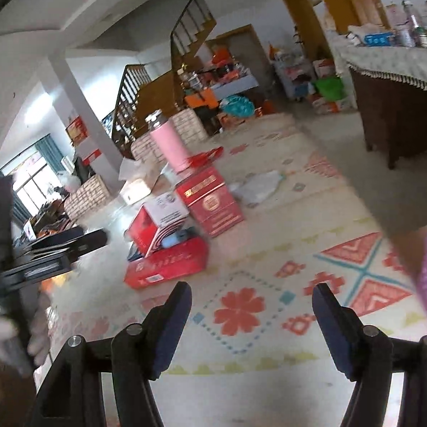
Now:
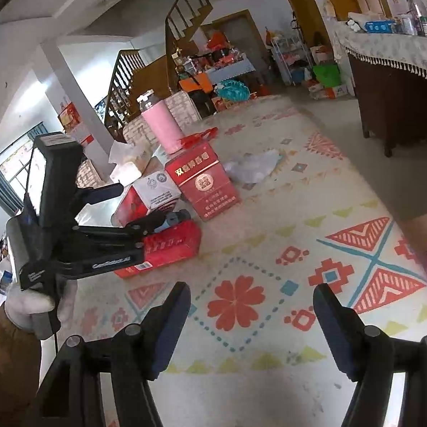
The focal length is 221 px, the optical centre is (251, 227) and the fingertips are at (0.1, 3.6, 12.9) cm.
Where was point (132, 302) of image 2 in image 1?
[144, 311]
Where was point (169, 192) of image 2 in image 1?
[177, 211]
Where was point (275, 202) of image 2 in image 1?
[276, 221]
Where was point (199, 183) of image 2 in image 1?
[206, 204]
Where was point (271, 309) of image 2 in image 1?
[271, 316]
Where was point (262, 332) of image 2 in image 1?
[262, 336]
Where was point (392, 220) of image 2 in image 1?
[384, 235]
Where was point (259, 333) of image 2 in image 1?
[260, 338]
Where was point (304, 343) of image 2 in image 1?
[299, 346]
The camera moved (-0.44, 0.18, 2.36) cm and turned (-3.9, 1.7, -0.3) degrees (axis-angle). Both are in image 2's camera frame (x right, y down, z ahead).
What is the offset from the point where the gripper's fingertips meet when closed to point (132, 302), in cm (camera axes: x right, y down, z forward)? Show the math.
Match in image 1: (144, 311)
Lens distortion: too large to triangulate
Depth ~ 23.3 cm
Right of the camera ~ -14.7 cm
Down from the camera ~ 9.3 cm
Offset = (right, down, depth) - fingertips = (-14.7, 9.3, 23.3) - (0.1, 3.6, 12.9) = (-14.8, 5.7, 10.4) cm
Between the fingers? no
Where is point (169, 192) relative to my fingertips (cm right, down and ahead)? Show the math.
Match in image 1: (177, 211)
Lens distortion: small
With the camera's turn undone = (177, 211) rotated by (3.9, -1.7, 0.3) degrees = (169, 195)
Parallax in y = 195 - 192 = 3 px, too small to triangulate
Depth ~ 24.1 cm
Right of the camera ~ -9.6 cm
Down from the camera ~ -4.1 cm
Offset = (right, down, depth) - fingertips = (-9.6, -4.1, 24.1) - (0.1, 3.6, 12.9) = (-9.7, -7.7, 11.2) cm
Between the fingers? no
